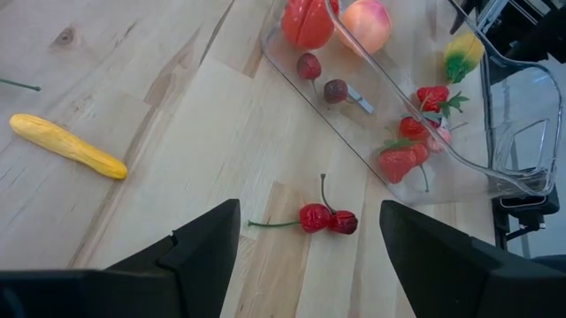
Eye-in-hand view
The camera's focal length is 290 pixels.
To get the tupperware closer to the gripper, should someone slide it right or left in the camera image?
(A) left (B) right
(A)
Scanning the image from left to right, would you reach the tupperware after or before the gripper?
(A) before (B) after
(B)
